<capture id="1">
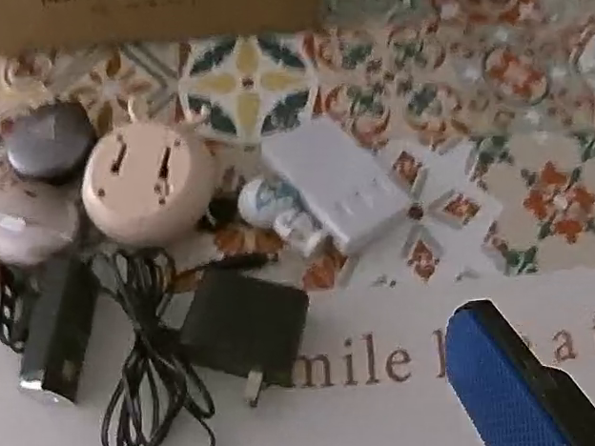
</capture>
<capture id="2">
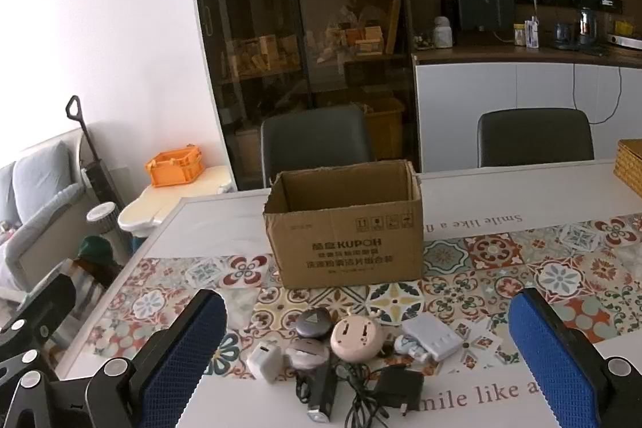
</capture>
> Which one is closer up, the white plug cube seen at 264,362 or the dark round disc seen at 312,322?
The white plug cube.
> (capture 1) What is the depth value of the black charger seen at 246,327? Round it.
0.25m.
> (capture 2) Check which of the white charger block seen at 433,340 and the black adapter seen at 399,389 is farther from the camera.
The white charger block.
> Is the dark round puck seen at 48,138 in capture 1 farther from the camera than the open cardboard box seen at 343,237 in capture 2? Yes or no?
No.
